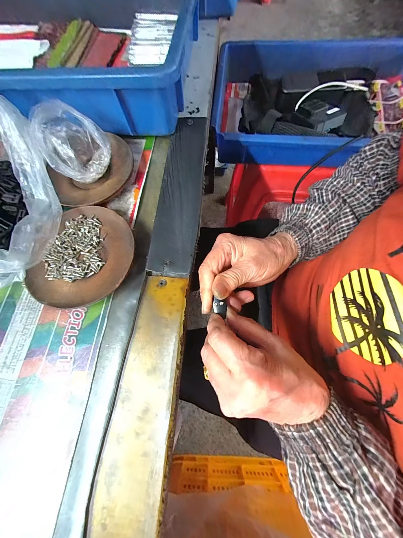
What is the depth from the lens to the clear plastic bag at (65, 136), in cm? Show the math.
Opposite edges: (29, 116), (107, 168)
Physical size across the line of sight ≈ 11.1 cm
Apparent size = √((107 - 29)² + (168 - 116)²) = 94 px
Focal length ≈ 200 px
Distance = focal length · physical size / apparent size = 200 · 11.1 / 94 = 23.6 cm
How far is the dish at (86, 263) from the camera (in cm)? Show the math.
Opposite edges: (113, 210), (52, 307)
Physical size across the line of sight ≈ 12.4 cm
Apparent size = √((113 - 52)² + (307 - 210)²) = 115 px
Distance = focal length · physical size / apparent size = 200 · 12.4 / 115 = 21.6 cm
